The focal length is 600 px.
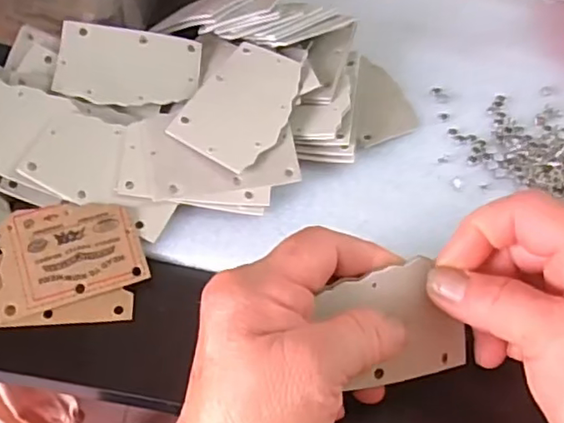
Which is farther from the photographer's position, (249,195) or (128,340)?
(249,195)

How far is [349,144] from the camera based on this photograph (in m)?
0.364

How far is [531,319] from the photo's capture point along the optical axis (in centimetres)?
22.8

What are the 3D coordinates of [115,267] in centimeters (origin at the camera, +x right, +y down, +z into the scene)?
(-8.9, 3.0, 31.7)

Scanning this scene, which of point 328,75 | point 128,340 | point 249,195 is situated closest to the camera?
point 128,340

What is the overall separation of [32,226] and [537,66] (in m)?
0.358

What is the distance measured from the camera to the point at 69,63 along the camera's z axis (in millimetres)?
363

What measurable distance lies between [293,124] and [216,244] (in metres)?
0.089

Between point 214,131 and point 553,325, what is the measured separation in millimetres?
207

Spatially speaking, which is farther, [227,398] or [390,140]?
[390,140]

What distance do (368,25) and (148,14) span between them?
0.166m

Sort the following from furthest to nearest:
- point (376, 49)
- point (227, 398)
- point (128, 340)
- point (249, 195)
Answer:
point (376, 49) > point (249, 195) > point (128, 340) > point (227, 398)

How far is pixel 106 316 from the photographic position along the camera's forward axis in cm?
30.8

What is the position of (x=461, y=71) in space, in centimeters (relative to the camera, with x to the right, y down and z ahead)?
(12.6, -9.9, 43.4)

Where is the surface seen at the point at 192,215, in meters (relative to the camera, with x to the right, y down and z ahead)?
(-0.050, 0.002, 0.336)

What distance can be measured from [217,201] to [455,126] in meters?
0.165

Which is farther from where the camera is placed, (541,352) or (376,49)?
(376,49)

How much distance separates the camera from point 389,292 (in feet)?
0.860

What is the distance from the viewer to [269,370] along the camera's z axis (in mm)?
212

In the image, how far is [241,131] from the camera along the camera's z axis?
34.8cm

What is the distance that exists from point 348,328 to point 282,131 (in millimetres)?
155

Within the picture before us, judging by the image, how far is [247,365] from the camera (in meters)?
0.212

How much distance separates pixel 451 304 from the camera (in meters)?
0.257
